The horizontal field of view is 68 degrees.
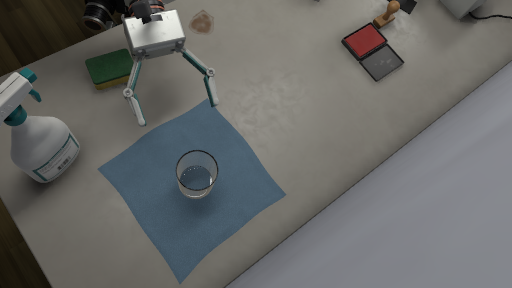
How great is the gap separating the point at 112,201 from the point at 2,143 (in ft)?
0.815

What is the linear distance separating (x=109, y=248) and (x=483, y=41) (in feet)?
3.691

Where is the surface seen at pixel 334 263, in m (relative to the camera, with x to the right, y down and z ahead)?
(0.049, 0.074, 0.235)

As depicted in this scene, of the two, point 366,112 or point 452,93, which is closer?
point 366,112

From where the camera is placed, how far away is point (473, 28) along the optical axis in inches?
43.59

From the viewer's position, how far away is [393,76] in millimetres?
990

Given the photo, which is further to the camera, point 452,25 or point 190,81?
point 452,25

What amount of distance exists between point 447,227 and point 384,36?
3.226ft

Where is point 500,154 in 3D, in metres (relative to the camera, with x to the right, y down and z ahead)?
(0.127, 0.005, 0.196)

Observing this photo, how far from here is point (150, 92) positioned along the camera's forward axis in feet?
2.789

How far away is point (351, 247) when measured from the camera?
0.244 metres

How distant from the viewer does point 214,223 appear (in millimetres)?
770

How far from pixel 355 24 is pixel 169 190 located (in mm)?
666

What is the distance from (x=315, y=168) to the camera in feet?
2.806

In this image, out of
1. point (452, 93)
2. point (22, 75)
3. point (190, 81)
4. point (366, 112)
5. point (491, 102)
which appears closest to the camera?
point (491, 102)

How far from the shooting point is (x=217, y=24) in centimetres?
95.0

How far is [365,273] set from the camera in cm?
16.9

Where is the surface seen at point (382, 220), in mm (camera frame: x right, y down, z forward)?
(85, 51, 254)

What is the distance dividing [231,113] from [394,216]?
0.655 metres

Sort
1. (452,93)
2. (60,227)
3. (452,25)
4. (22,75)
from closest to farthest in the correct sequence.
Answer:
(22,75) < (60,227) < (452,93) < (452,25)

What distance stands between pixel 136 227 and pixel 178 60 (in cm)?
39.5

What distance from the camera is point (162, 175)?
2.580ft
